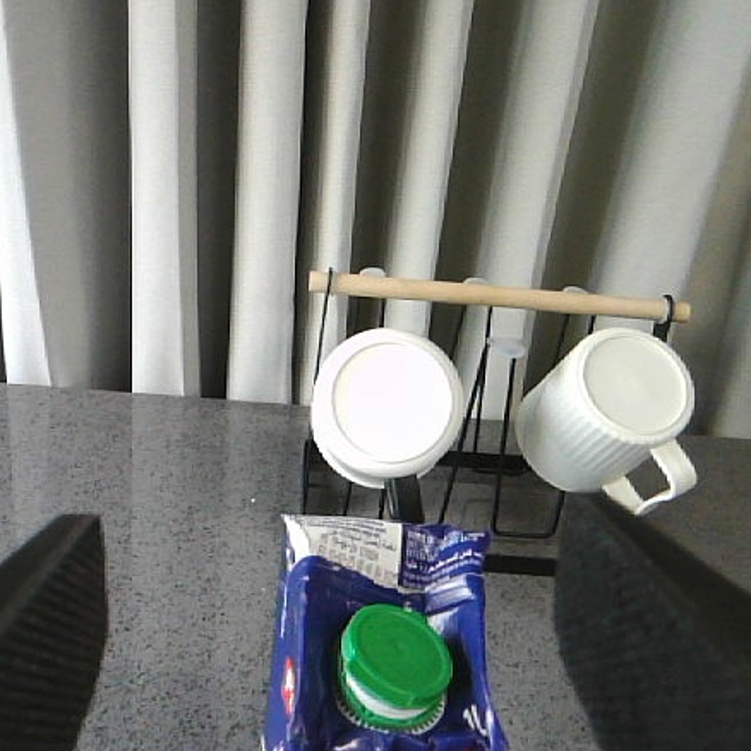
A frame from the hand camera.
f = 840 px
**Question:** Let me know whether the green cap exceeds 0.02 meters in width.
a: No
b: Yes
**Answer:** b

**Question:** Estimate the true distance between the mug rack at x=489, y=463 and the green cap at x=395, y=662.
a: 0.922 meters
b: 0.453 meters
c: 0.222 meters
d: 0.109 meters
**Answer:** b

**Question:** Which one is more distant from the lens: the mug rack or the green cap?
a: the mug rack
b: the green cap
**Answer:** a

